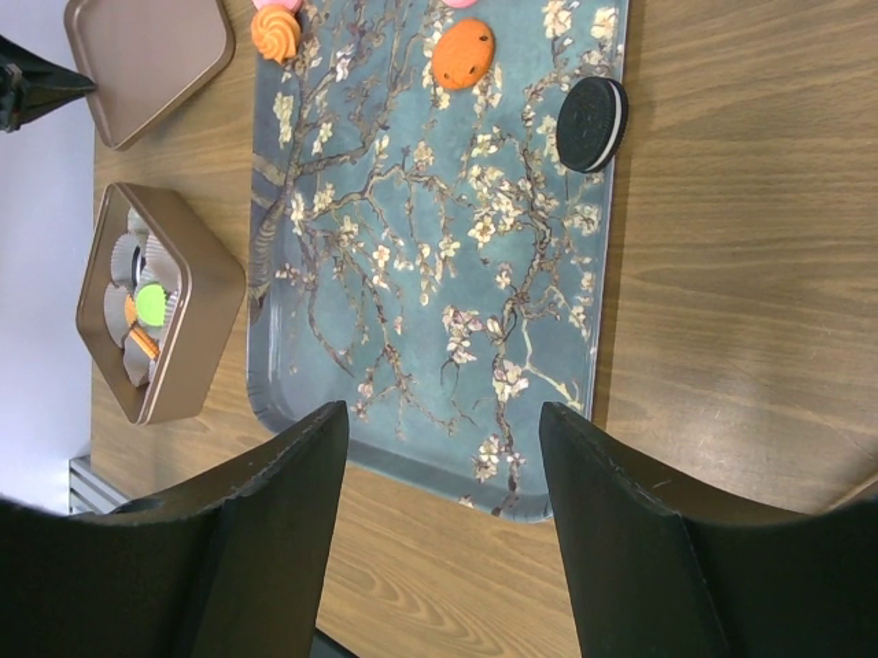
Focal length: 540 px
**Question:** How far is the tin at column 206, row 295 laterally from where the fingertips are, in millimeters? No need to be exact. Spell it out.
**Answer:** two hundred four millimetres left

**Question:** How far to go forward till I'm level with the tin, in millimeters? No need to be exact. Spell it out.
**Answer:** two hundred thirty-four millimetres

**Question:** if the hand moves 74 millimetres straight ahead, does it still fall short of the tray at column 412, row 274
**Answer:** yes

